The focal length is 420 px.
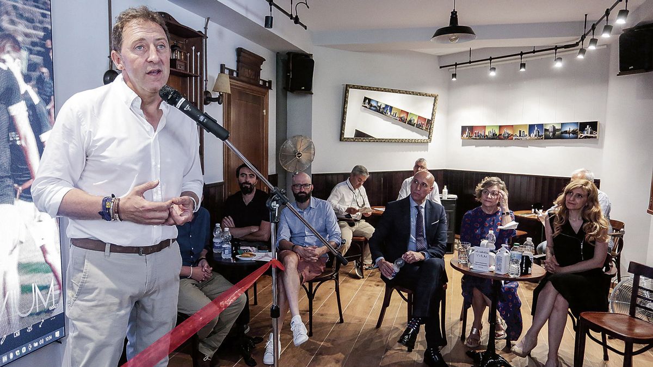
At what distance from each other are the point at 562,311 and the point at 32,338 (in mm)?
3335

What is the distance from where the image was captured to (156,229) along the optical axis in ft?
4.39

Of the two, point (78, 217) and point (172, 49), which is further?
point (172, 49)

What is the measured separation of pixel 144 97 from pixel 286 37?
4242 mm

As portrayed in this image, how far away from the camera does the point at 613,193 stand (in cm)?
514

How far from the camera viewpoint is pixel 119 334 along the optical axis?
1.28 metres

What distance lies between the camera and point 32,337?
7.47ft

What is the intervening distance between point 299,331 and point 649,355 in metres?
2.74

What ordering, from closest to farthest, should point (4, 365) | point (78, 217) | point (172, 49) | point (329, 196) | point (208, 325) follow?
point (78, 217), point (4, 365), point (208, 325), point (172, 49), point (329, 196)

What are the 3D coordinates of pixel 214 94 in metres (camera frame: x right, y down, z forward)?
(-1.20, -0.96, 4.47)

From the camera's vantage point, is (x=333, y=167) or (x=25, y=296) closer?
(x=25, y=296)

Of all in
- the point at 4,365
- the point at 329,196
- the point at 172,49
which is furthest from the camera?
the point at 329,196

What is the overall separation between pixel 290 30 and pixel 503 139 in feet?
13.0

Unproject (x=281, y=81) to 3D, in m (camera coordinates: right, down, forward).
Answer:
(-0.67, -1.51, 6.12)

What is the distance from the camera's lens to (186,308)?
2.82 m

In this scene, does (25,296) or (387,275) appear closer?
(25,296)

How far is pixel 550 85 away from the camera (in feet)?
20.9

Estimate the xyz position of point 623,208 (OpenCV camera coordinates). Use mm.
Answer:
(3521, 297, 4926)

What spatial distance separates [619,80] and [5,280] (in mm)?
6260

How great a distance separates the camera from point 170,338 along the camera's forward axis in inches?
59.5

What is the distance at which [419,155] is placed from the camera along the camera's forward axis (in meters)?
7.47

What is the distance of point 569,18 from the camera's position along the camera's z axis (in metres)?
5.34

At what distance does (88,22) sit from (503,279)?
3.16m
